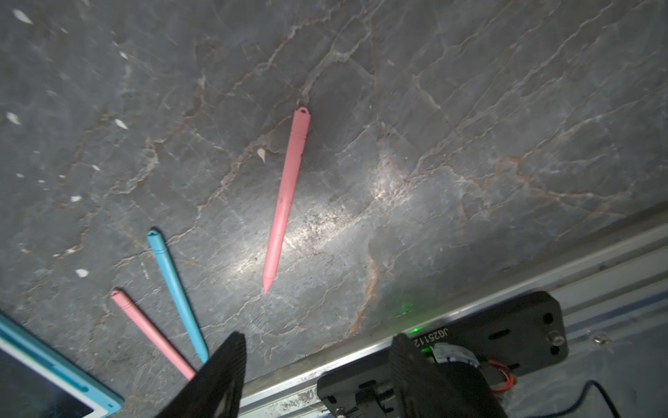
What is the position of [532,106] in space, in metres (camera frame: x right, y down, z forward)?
(0.116, -0.054, 0.131)

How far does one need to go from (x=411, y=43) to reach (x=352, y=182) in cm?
7.3

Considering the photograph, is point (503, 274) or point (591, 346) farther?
point (591, 346)

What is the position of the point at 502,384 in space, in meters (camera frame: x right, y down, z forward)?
(0.153, 0.140, 0.201)

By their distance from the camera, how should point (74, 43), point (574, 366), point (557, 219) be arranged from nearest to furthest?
point (74, 43) → point (557, 219) → point (574, 366)

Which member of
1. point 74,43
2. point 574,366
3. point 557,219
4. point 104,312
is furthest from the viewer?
point 574,366

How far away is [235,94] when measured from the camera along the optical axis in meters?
0.13

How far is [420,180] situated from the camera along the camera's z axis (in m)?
0.15

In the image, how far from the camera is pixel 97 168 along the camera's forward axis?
14.0 cm

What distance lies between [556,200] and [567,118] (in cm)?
4.8

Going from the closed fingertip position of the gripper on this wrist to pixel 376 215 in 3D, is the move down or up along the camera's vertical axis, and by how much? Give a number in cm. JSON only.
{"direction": "up", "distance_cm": 4.7}

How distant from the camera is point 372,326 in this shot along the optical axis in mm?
190

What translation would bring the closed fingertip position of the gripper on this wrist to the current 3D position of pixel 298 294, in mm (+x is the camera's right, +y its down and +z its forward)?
(-20, 10, 82)

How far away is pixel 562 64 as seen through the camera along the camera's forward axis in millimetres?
123

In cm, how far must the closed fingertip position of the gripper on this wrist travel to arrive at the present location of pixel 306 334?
10.9

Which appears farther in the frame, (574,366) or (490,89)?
(574,366)

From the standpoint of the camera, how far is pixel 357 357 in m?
0.20

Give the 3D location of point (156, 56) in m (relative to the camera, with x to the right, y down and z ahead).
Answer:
(-0.086, -0.073, 0.120)

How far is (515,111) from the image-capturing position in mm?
132

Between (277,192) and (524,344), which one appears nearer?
(277,192)

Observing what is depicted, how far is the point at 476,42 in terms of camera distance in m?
0.12

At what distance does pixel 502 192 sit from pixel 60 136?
0.27m

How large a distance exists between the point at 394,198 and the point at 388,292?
0.233ft

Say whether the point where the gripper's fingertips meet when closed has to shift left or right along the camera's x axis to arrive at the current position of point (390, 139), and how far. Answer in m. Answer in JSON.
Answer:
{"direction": "right", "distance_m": 0.038}

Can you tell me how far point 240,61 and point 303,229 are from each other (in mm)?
95

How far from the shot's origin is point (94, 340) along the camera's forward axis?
0.19 meters

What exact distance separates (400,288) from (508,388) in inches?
5.46
